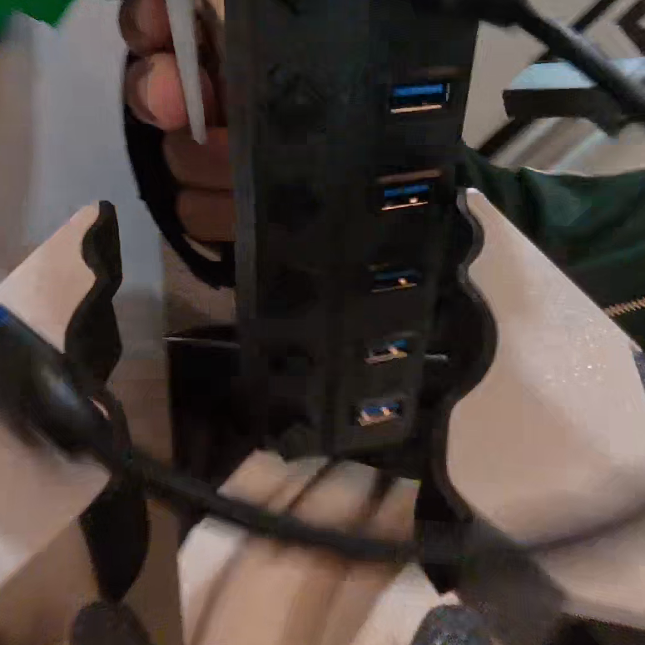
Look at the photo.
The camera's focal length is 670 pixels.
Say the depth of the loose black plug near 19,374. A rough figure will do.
About 85 mm.
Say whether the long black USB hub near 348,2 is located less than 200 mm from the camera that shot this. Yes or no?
Yes.
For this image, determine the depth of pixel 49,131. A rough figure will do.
293 mm.
